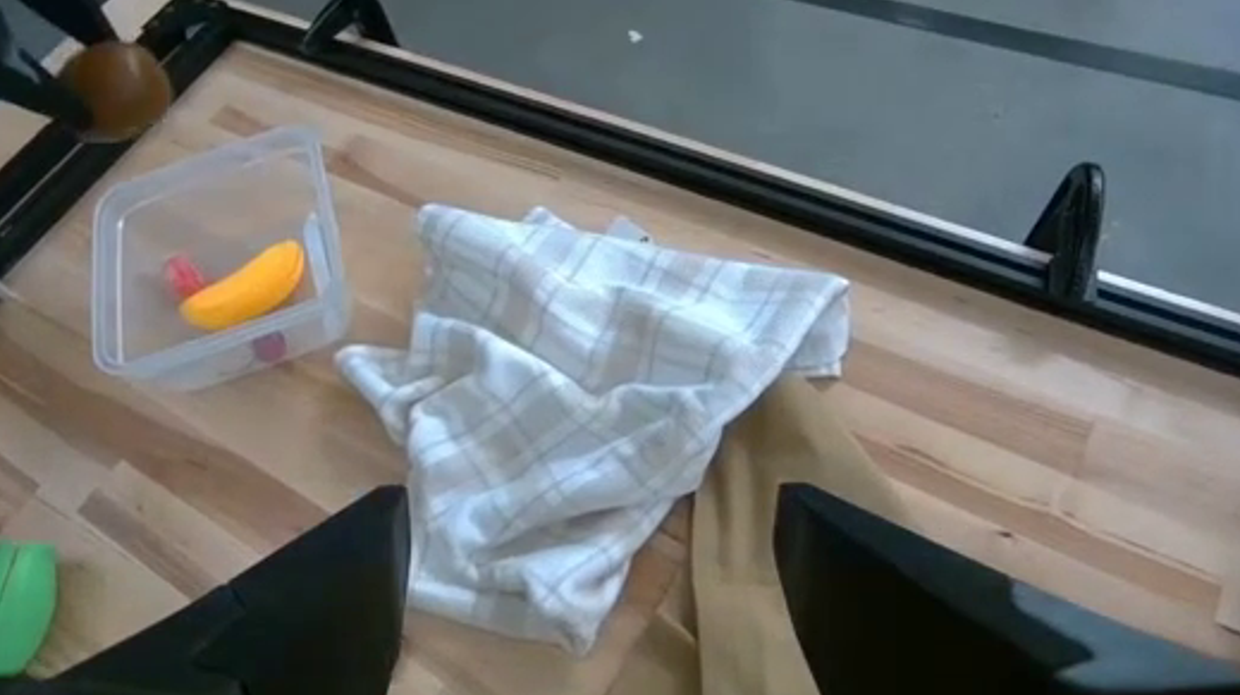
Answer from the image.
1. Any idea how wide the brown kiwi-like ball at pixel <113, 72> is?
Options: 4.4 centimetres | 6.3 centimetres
4.4 centimetres
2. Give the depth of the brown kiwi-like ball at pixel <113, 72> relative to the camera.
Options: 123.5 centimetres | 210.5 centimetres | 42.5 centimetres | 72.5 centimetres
42.5 centimetres
